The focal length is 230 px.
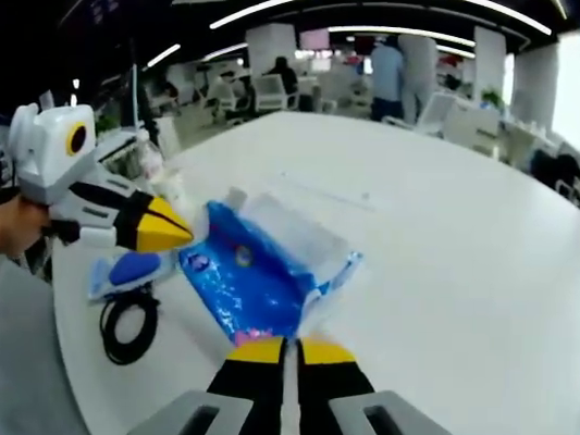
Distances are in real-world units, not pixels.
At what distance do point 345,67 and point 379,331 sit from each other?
12.164ft

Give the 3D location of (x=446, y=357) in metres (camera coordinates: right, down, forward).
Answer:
(0.176, 0.150, 0.176)

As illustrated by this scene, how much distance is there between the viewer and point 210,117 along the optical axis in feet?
13.447

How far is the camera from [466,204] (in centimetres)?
38.5

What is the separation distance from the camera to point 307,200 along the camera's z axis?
1.422 feet

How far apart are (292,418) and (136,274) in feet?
1.022

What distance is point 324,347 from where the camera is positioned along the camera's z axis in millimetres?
91

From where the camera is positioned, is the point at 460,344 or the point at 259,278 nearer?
the point at 259,278

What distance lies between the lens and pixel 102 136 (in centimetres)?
196.5

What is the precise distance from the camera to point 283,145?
69.5 centimetres

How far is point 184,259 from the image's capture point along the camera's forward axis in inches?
6.73

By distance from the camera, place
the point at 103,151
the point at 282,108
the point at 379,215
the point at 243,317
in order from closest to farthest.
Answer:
the point at 243,317, the point at 379,215, the point at 103,151, the point at 282,108

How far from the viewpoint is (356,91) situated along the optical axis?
308.5 cm

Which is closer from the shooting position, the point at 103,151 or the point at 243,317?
the point at 243,317

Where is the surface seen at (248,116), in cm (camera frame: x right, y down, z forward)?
(-66.6, -166.5, 350.5)

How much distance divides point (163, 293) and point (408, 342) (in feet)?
1.080

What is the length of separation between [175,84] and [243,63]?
1.594 meters

